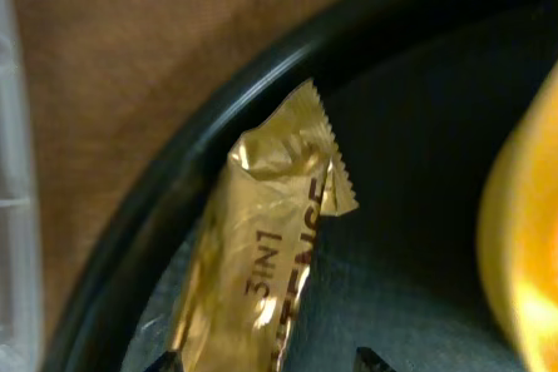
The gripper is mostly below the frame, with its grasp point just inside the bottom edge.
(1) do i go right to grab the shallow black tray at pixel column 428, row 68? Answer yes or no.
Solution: Yes
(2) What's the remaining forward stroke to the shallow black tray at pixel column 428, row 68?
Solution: About 0.062 m.
